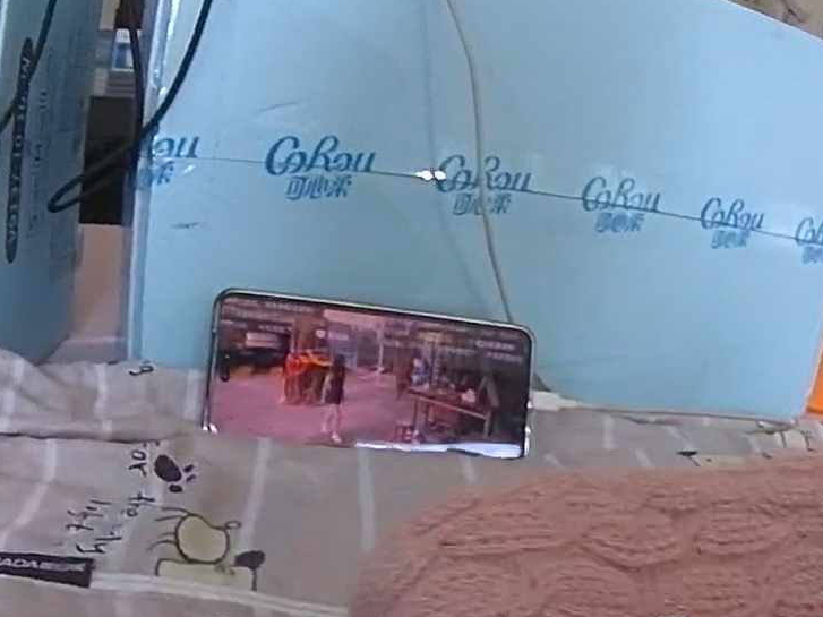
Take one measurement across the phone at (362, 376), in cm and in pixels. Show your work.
Physical span ~ 15.6 cm
Edge pixels: (209, 359), (528, 396)
Span in the image = sqrt((528 - 209)**2 + (396 - 359)**2) = 321 px
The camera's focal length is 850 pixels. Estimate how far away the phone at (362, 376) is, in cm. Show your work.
Depth = focal length * physical span / span in the image = 850 * 15.6 / 321 = 41.3 cm
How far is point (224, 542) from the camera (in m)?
0.291
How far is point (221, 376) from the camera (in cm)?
37.8
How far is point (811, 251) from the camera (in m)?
0.525
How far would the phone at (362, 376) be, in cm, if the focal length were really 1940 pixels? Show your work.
Depth = focal length * physical span / span in the image = 1940 * 15.6 / 321 = 94.3 cm
